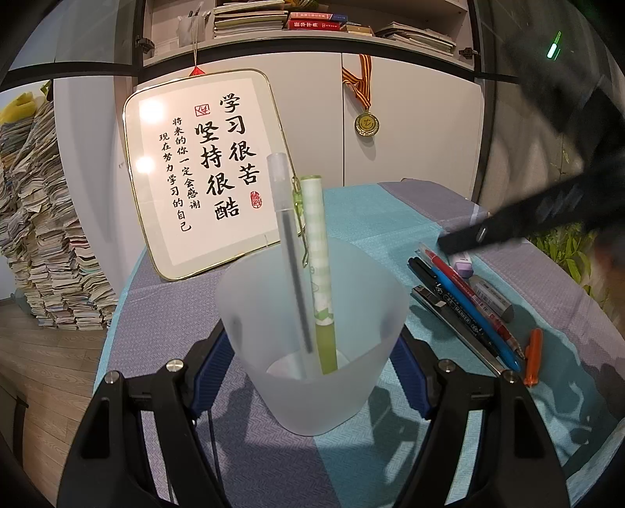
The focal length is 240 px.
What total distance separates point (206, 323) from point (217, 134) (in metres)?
0.205

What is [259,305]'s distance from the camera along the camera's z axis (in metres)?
0.124

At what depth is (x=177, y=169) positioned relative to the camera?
219 mm

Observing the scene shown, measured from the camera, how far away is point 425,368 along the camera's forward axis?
0.073 meters

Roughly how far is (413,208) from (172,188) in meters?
0.345

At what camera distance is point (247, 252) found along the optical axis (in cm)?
26.6

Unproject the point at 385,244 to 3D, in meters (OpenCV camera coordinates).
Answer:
(0.085, -0.012, 0.277)

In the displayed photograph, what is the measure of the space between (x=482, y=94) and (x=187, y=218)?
92.5 cm

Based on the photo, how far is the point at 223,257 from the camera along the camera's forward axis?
0.253m

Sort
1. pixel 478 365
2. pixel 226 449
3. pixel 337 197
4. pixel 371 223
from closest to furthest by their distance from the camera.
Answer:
pixel 226 449
pixel 478 365
pixel 371 223
pixel 337 197

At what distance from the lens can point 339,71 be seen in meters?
0.452

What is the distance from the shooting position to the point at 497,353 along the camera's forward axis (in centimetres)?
14.0

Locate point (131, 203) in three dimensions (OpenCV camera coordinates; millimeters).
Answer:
(-442, -126, 448)

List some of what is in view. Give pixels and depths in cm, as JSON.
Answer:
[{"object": "medal", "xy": [366, 124], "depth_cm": 53.1}]

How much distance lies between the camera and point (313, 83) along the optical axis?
1.510 ft

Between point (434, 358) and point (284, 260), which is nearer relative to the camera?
point (434, 358)

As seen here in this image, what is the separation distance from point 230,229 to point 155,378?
0.684 ft

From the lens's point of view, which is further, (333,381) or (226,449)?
(226,449)
